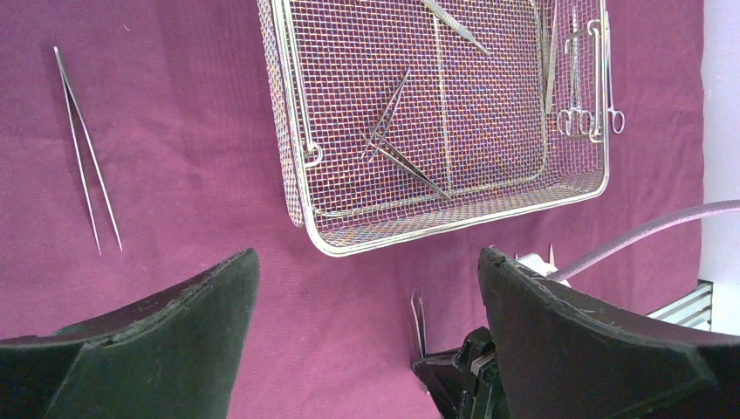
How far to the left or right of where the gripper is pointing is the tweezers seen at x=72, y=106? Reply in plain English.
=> In the left-right direction, the tweezers seen at x=72, y=106 is displaced from the claw by 19.0 cm to the left.
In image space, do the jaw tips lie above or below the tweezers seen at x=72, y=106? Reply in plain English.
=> The jaw tips appear below the tweezers seen at x=72, y=106 in the picture.
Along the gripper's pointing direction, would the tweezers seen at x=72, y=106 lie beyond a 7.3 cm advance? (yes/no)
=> Yes
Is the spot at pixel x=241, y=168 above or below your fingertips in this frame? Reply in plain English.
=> In the frame, the spot at pixel x=241, y=168 is above the fingertips.
